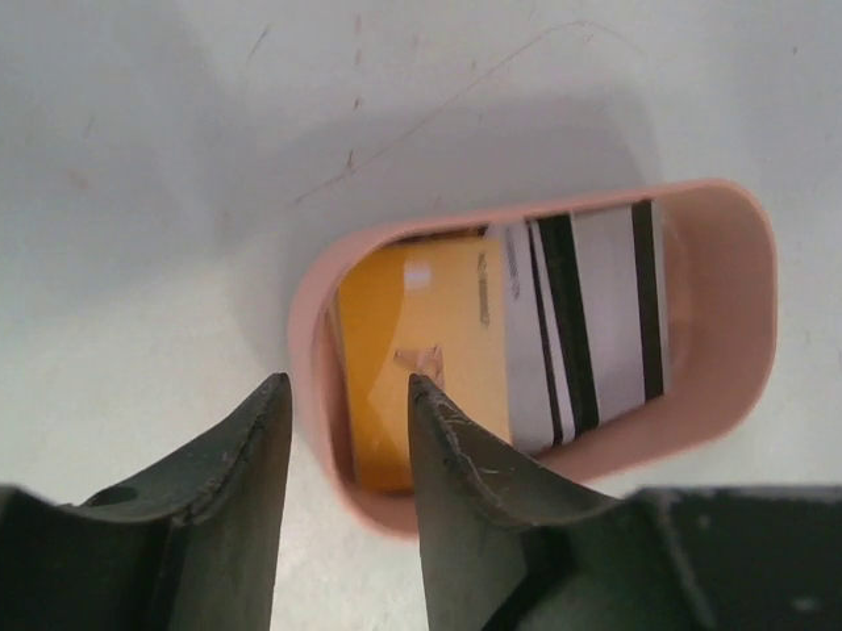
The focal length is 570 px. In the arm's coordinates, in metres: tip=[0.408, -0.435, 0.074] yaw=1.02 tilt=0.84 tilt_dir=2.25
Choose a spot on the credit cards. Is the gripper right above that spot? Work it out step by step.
Credit cards: at (596, 316)
Where the gripper would land: (313, 363)
Gap right in the image ≈ 0.126 m
Gap up in the image ≈ 0.008 m
Image right, in the arm's axes = (cos(yaw), sin(yaw)) = (cos(1.02), sin(1.02)) = (0.523, 0.852)
Image up, in the arm's axes = (-sin(yaw), cos(yaw)) = (-0.852, 0.523)
Move = gap right * image right + gap up * image up = 0.126 * (0.523, 0.852) + 0.008 * (-0.852, 0.523) = (0.059, 0.112) m
New position = tip + move = (0.408, -0.435) + (0.059, 0.112) = (0.467, -0.323) m
Length of the move = sqrt(0.059^2 + 0.112^2) = 0.127 m
Lined up (within 0.02 m)? 0.127 >= 0.02, so no
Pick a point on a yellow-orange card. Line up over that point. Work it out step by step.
Yellow-orange card: at (425, 355)
Where the gripper would land: (313, 363)
Gap right in the image ≈ 0.035 m
Gap up in the image ≈ 0.002 m
Image right, in the arm's axes = (cos(yaw), sin(yaw)) = (cos(1.02), sin(1.02)) = (0.523, 0.852)
Image up, in the arm's axes = (-sin(yaw), cos(yaw)) = (-0.852, 0.523)
Move = gap right * image right + gap up * image up = 0.035 * (0.523, 0.852) + 0.002 * (-0.852, 0.523) = (0.017, 0.031) m
New position = tip + move = (0.408, -0.435) + (0.017, 0.031) = (0.425, -0.404) m
Length of the move = sqrt(0.017^2 + 0.031^2) = 0.035 m
Lined up to begin with (within 0.02 m)? 0.035 >= 0.02, so no
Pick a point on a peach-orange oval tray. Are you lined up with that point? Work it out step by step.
Peach-orange oval tray: at (730, 329)
Where the gripper would land: (313, 363)
Gap right in the image ≈ 0.177 m
Gap up in the image ≈ 0.003 m
Image right, in the arm's axes = (cos(yaw), sin(yaw)) = (cos(1.02), sin(1.02)) = (0.523, 0.852)
Image up, in the arm's axes = (-sin(yaw), cos(yaw)) = (-0.852, 0.523)
Move = gap right * image right + gap up * image up = 0.177 * (0.523, 0.852) + 0.003 * (-0.852, 0.523) = (0.090, 0.152) m
New position = tip + move = (0.408, -0.435) + (0.090, 0.152) = (0.498, -0.283) m
Length of the move = sqrt(0.090^2 + 0.152^2) = 0.177 m
Lined up (within 0.02 m)? 0.177 >= 0.02, so no
